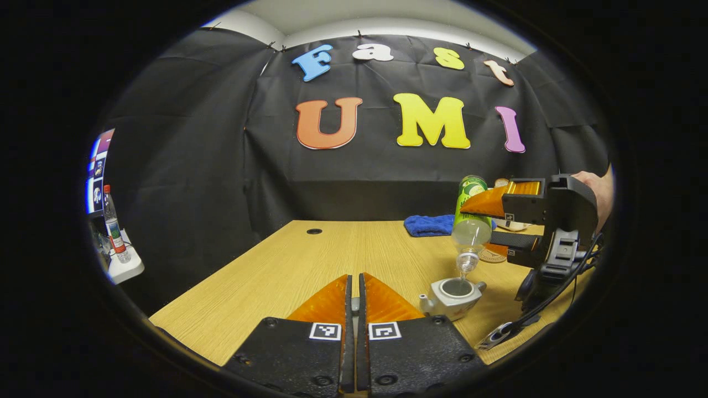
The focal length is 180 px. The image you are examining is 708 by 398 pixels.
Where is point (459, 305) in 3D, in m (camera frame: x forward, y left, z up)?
(0.131, -0.113, -0.123)

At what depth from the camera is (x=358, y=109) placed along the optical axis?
662mm

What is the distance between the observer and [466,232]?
0.18 m

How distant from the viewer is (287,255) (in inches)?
15.13

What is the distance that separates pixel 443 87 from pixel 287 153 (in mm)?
817

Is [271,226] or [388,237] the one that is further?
[271,226]

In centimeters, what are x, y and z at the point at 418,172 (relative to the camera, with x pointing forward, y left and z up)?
(64.4, -25.6, 13.6)

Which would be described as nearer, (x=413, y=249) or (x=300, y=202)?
(x=413, y=249)

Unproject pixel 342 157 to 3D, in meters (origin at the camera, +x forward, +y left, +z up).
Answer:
(0.678, 0.041, 0.204)

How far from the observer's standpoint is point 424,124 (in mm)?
621

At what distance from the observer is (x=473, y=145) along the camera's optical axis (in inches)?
23.70

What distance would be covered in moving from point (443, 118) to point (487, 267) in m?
0.67

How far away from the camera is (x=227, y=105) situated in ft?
1.76

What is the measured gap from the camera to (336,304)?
9.6 cm

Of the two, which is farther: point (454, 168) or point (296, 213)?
point (296, 213)

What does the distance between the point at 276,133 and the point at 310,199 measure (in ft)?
1.26

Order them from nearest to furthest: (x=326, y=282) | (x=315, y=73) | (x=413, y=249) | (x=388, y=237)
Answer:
(x=326, y=282) < (x=413, y=249) < (x=388, y=237) < (x=315, y=73)

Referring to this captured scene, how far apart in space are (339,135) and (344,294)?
690 millimetres

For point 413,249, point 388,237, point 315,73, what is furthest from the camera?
point 315,73

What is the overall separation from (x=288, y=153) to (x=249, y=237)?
47.7 centimetres

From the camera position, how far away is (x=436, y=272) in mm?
293

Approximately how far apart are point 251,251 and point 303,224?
29.5 cm

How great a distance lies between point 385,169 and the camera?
0.66 m
